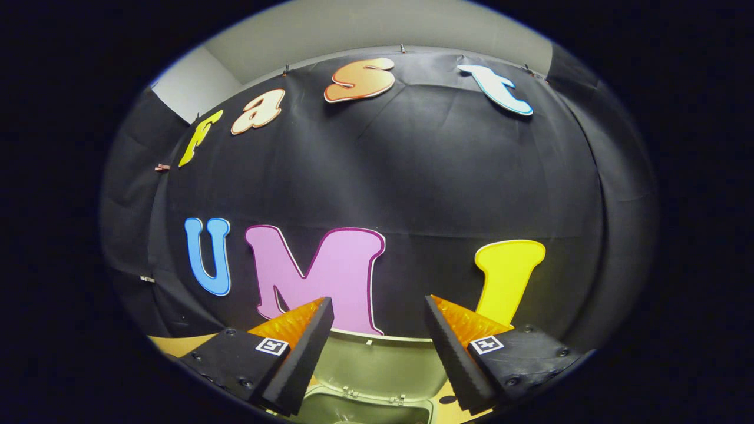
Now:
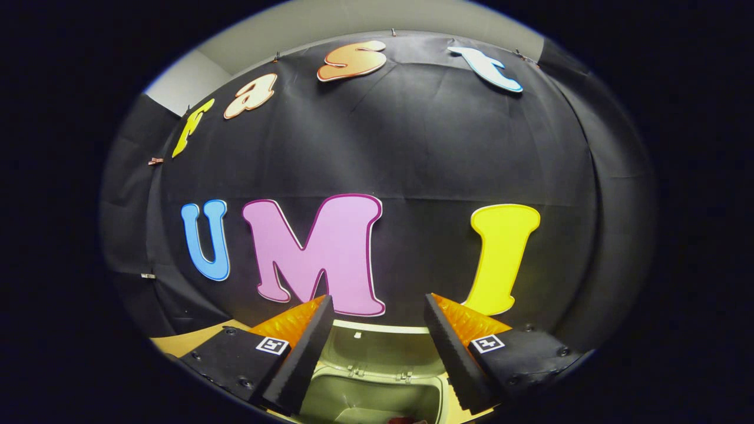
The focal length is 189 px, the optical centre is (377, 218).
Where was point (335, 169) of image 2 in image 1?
[339, 200]
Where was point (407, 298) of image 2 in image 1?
[405, 328]
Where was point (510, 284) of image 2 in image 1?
[510, 317]
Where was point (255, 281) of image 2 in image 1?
[256, 301]
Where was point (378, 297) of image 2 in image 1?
[377, 326]
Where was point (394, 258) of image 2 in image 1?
[395, 292]
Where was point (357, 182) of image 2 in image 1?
[361, 215]
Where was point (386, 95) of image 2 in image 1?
[393, 122]
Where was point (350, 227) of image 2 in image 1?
[352, 260]
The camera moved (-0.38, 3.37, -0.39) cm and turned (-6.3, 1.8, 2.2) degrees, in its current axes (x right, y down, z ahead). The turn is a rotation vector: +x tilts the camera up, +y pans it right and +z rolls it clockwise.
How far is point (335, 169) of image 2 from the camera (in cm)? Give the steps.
Same point in image 1: (339, 200)
Lens distortion: too large to triangulate
Estimated depth ≈ 35.5 cm
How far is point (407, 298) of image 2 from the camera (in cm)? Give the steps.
Same point in image 1: (405, 328)
Lens distortion: too large to triangulate
Estimated depth ≈ 34.8 cm
